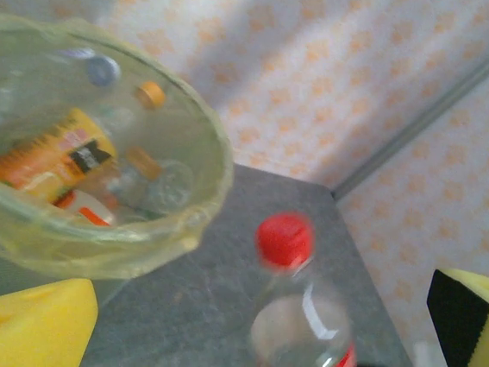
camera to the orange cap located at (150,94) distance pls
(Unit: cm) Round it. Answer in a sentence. The depth of the orange cap located at (150,94) is 36 cm.
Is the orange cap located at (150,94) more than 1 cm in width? Yes.
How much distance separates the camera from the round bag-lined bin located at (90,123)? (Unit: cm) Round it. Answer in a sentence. In camera coordinates, the round bag-lined bin located at (90,123) has a depth of 31 cm.
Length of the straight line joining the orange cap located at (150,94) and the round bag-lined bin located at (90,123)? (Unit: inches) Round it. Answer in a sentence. The vector from the orange cap located at (150,94) to the round bag-lined bin located at (90,123) has a length of 3 in.
